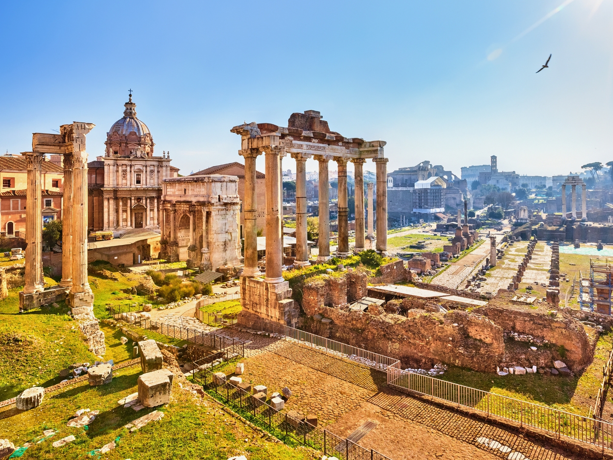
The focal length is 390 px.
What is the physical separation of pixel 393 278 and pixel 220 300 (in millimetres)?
9917

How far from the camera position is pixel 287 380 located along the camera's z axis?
35.7ft

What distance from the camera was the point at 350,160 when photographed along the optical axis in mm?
20016

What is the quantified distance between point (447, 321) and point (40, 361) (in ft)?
38.6

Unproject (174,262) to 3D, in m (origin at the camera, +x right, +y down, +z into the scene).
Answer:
(-12.14, 2.97, 36.83)

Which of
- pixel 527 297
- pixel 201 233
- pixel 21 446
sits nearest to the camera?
pixel 21 446

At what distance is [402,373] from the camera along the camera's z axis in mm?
10806

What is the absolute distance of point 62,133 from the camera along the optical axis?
51.4 ft

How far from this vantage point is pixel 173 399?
349 inches

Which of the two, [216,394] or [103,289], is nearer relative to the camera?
[216,394]

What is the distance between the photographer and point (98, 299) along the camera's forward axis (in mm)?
21577

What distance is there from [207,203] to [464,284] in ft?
90.9

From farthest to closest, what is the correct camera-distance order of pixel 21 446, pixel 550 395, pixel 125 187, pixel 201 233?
pixel 125 187, pixel 201 233, pixel 550 395, pixel 21 446

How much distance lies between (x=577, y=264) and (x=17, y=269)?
193ft

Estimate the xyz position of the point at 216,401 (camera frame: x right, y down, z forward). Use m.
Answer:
(-2.09, 4.00, 9.25)

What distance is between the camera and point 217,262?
1354 inches

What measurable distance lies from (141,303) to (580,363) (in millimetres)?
20174

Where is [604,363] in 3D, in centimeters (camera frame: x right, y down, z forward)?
(943, 421, 1219)

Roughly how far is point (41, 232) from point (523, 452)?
17521 mm

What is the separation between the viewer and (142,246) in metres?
36.6

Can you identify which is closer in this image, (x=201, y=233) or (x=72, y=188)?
(x=72, y=188)

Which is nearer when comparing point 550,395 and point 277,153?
point 550,395

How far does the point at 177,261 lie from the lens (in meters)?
37.1
